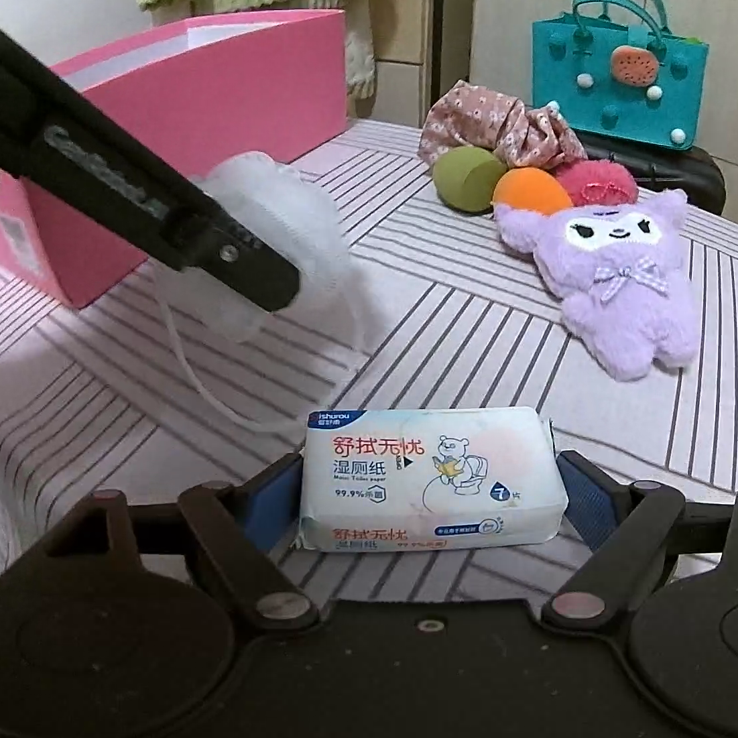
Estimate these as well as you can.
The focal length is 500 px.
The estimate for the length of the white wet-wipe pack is 74mm.
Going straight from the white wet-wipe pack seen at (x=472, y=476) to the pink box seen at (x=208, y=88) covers 258mm.
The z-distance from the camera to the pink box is 244mm.
